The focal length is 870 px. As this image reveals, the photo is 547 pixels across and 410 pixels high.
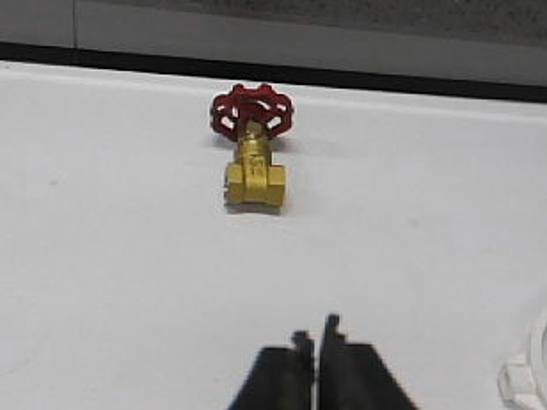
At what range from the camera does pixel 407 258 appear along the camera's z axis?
503 millimetres

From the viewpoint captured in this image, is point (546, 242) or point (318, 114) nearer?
point (546, 242)

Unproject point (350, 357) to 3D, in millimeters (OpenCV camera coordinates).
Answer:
(11, 21, 120)

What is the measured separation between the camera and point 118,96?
57.9 centimetres

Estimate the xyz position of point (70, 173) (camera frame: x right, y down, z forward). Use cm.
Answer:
(-11.9, -1.9, 51.9)

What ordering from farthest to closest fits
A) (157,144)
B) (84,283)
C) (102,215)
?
(157,144) > (102,215) > (84,283)

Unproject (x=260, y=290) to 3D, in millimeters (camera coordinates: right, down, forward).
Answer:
(-7, 46, 471)

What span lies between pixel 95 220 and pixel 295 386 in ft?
1.29

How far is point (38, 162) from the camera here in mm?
522

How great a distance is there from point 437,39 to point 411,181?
0.12 metres

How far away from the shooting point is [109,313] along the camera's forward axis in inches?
17.56

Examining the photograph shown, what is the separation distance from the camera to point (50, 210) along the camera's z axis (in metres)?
0.49

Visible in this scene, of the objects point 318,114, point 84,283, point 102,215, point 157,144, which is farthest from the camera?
point 318,114

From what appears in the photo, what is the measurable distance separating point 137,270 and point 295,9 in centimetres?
21.7

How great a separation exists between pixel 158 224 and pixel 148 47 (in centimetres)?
15.8

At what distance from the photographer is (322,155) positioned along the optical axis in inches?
22.15

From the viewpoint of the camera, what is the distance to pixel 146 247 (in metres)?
0.48

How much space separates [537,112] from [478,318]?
21.7 cm

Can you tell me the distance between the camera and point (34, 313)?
0.44 m

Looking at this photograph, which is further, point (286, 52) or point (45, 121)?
point (286, 52)

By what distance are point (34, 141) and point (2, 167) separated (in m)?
0.03

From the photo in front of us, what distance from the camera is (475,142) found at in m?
0.59

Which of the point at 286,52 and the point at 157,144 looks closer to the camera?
the point at 157,144
